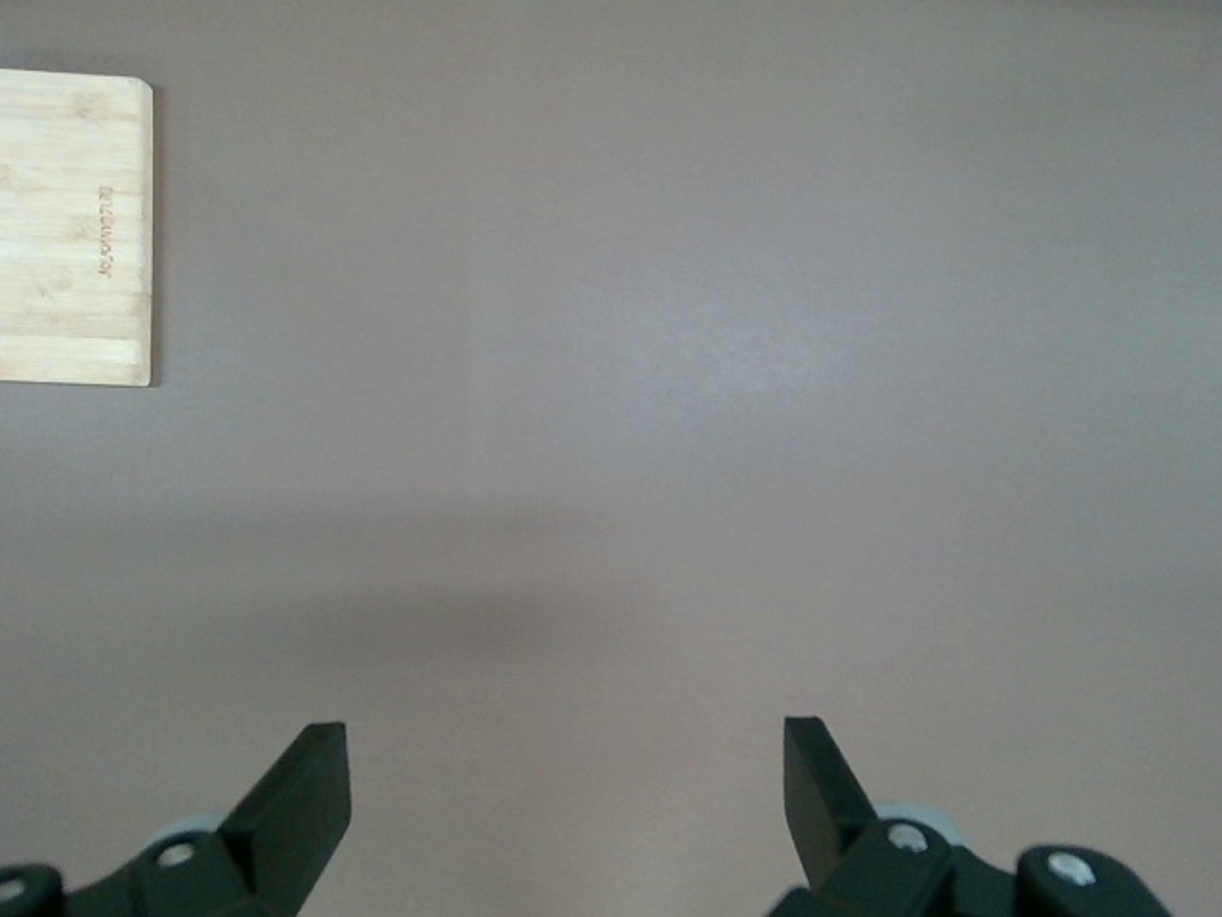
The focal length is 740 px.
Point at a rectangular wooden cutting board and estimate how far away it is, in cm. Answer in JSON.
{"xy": [73, 132], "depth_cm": 57.3}
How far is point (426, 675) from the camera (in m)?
0.619
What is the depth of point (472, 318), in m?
0.603
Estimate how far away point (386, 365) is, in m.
0.604
